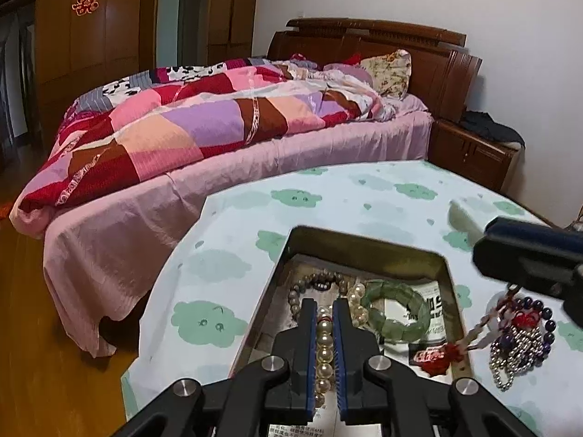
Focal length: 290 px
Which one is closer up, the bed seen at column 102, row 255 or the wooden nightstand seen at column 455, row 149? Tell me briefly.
The bed is closest.
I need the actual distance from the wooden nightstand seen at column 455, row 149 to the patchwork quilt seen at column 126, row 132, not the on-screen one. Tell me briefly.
160.3 cm or so.
